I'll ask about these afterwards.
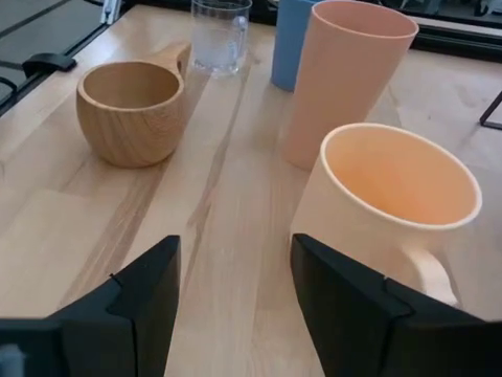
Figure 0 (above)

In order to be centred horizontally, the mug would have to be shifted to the right.
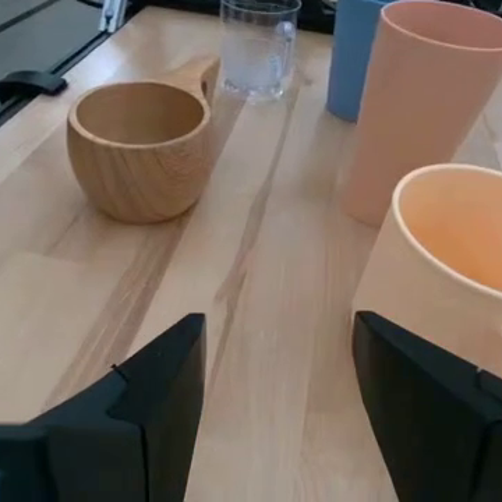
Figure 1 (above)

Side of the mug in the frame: left.
